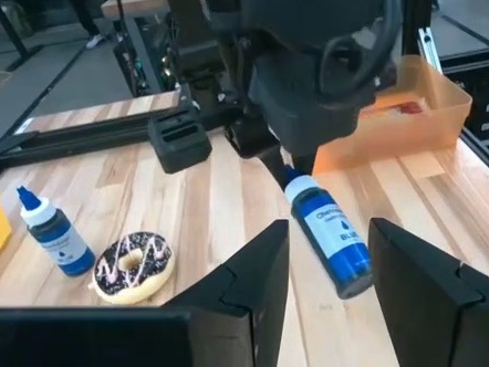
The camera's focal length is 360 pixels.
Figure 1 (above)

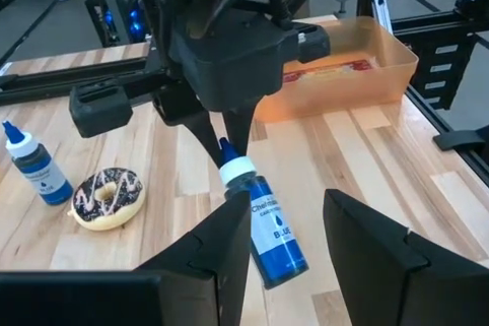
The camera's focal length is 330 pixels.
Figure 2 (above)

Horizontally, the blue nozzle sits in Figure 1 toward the left.
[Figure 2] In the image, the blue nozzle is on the left.
